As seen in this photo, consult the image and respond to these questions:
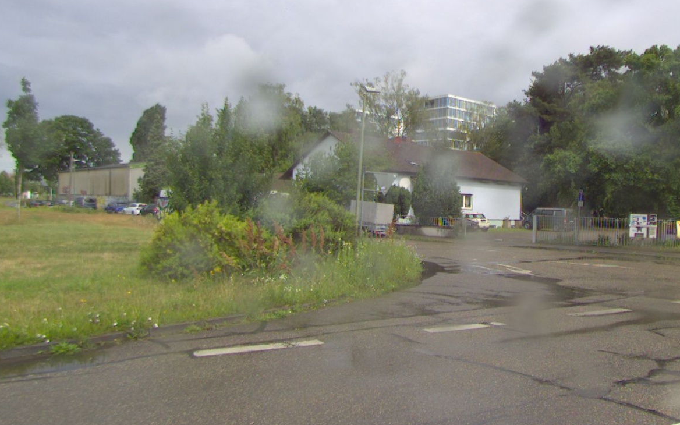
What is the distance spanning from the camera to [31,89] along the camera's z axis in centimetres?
2917

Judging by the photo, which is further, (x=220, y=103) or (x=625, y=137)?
(x=625, y=137)

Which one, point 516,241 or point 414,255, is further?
point 516,241

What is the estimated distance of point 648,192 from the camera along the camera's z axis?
2529 centimetres

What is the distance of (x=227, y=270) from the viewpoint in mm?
10948

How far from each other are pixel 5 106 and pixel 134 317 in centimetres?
2656

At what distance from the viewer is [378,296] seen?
12.1 metres

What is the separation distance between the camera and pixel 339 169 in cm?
4101

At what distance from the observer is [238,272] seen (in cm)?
1088

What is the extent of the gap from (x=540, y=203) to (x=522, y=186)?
2728 millimetres

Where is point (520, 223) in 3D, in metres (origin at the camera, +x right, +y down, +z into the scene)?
(17.05, 0.97, 52.66)

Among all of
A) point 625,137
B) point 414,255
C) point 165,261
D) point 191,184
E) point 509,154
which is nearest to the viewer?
point 165,261

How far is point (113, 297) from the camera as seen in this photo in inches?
334

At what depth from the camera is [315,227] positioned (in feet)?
43.1

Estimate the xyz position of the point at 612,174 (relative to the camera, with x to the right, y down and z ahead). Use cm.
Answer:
(1188, -160, 2411)

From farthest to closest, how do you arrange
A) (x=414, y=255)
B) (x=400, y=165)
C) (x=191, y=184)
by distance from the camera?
(x=400, y=165) > (x=414, y=255) > (x=191, y=184)

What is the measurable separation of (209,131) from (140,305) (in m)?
7.81

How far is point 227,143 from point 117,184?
73440 millimetres

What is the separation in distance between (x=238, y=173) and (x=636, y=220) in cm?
1913

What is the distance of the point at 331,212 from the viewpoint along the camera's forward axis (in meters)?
14.7

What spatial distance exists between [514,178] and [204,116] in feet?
156

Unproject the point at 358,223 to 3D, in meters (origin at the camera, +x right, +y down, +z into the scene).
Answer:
(0.65, 0.35, 19.18)

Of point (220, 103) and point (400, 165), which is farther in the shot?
point (400, 165)
